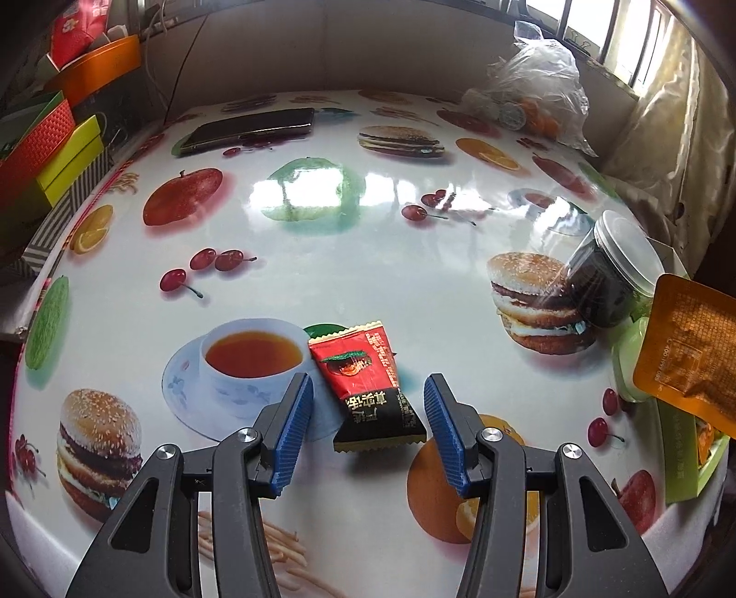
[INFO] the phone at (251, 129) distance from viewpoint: 26 centimetres.
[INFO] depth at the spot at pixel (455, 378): 13 centimetres.
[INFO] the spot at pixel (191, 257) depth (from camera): 16 centimetres.
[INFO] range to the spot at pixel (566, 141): 32 centimetres.
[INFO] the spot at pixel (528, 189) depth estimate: 24 centimetres.
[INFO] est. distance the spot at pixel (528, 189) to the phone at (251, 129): 31 centimetres.
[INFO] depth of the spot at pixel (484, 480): 6 centimetres.
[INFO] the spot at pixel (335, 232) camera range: 18 centimetres.
